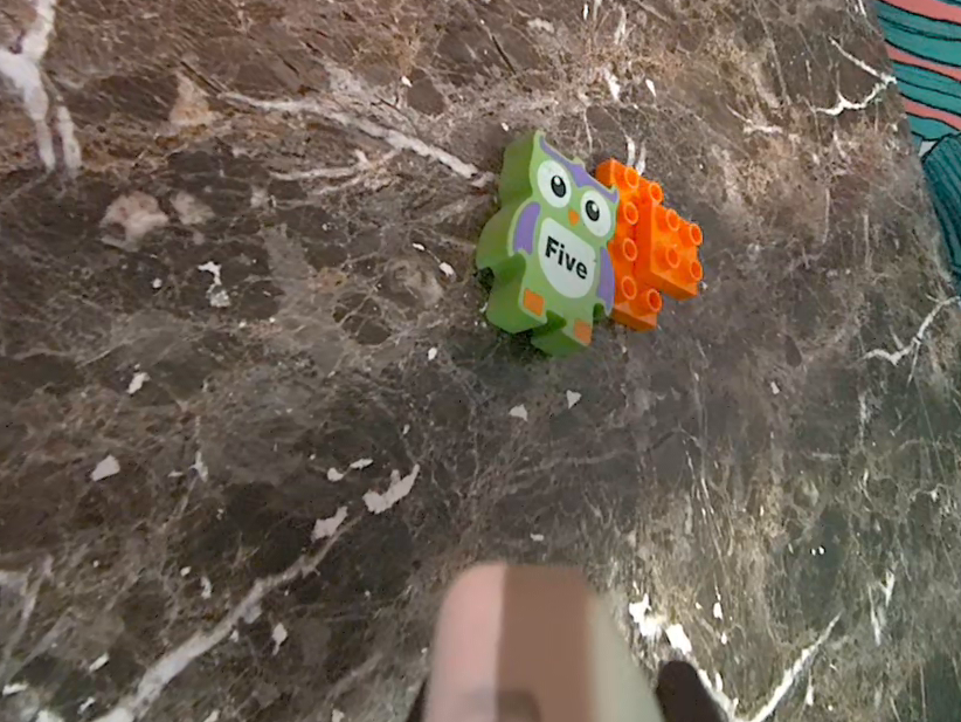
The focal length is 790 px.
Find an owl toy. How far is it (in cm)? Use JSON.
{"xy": [547, 235], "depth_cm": 28.7}
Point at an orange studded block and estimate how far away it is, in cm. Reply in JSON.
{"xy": [656, 240], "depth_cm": 33.4}
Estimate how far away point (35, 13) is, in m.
0.20
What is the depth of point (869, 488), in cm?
45.1
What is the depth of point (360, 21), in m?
0.27
